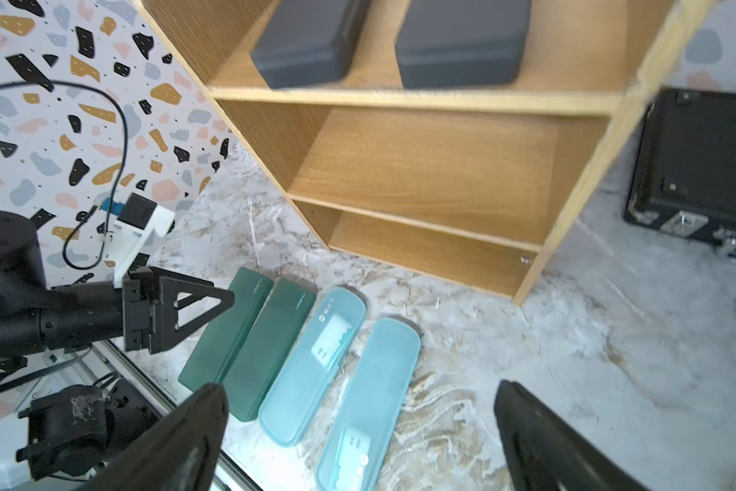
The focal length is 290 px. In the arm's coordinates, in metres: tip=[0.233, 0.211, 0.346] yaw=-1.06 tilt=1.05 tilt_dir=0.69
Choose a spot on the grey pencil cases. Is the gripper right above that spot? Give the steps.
Grey pencil cases: at (313, 27)
Going straight down, the gripper lands at: (439, 420)
Error right in the image ~ -0.032 m
Error up in the image ~ 0.209 m
Image right, in the arm's axes = (cos(yaw), sin(yaw)) = (cos(-1.06), sin(-1.06)) = (0.489, -0.872)
Image up, in the arm's axes = (-sin(yaw), cos(yaw)) = (0.872, 0.489)
Move = error right * image right + error up * image up = -0.032 * (0.489, -0.872) + 0.209 * (0.872, 0.489) = (0.167, 0.130) m
Goal = tip + move = (0.233, 0.211) + (0.167, 0.130) = (0.400, 0.341) m
Distance to move = sqrt(0.167**2 + 0.130**2) = 0.212 m
Lined up (within 0.02 m)? 0.212 >= 0.02, so no
